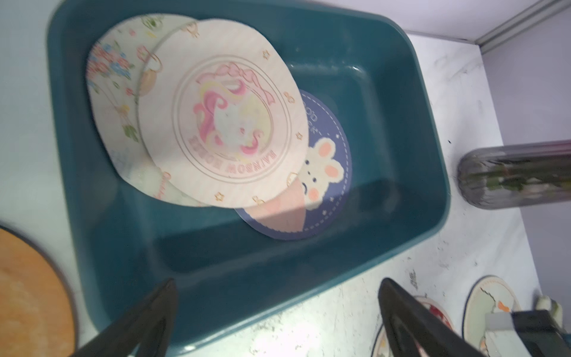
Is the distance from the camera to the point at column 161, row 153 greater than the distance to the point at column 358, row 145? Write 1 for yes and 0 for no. 0
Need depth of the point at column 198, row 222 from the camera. 20.3 cm
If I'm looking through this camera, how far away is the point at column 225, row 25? 18.7 cm
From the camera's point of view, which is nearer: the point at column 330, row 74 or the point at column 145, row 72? the point at column 145, row 72
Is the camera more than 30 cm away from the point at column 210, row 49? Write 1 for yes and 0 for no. 0
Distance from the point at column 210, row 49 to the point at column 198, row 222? 15.6 cm
